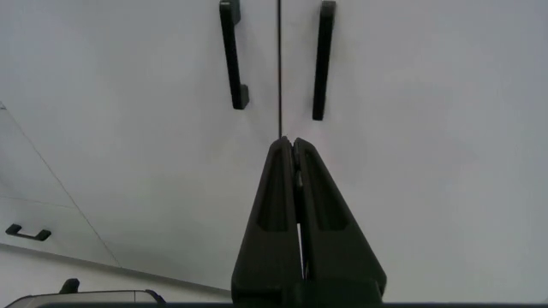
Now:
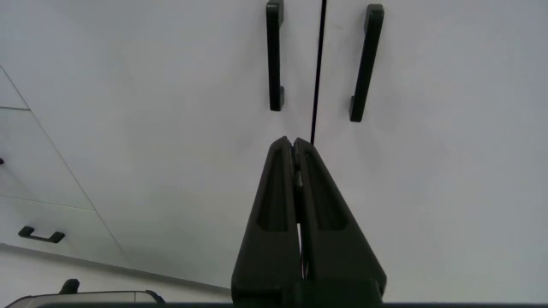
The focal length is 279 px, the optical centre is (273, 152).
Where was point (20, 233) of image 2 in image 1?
[7, 231]
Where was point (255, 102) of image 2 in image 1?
[221, 100]
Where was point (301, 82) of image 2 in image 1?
[264, 81]
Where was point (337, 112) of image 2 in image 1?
[301, 111]
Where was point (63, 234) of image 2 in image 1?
[50, 232]
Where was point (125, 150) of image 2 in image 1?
[101, 148]
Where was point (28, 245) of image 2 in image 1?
[18, 243]
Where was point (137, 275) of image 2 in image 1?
[126, 273]
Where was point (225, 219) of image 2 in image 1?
[203, 218]
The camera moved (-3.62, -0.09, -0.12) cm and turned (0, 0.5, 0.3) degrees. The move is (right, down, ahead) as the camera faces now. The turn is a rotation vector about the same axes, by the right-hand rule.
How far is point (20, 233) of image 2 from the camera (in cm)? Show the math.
In image 1: (7, 231)
Lens distortion: small
Corrected for the turn = (7, 231) rotated by (0, -0.5, -0.3) degrees = (3, 233)
Parallax in x = 3 - 20 = -17 px
Pixels from centre = 3 - 273 = -270 px
Depth = (focal length * move right - pixels from centre * move ahead) / parallax = (279 * (-3.62) - (-270) * (-0.12)) / (-17) = (-1009.98 - 32.4) / (-17) = -1042.38 / (-17) = 61.3 cm
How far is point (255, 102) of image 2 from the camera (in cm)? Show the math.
In image 1: (221, 100)
Lens distortion: small
Corrected for the turn = (221, 100) rotated by (0, -0.5, -0.3) degrees = (218, 100)
Parallax in x = 218 - 255 = -37 px
Pixels from centre = 218 - 273 = -55 px
Depth = (focal length * move right - pixels from centre * move ahead) / parallax = (279 * (-3.62) - (-55) * (-0.12)) / (-37) = (-1009.98 - 6.6) / (-37) = -1016.58 / (-37) = 27.5 cm
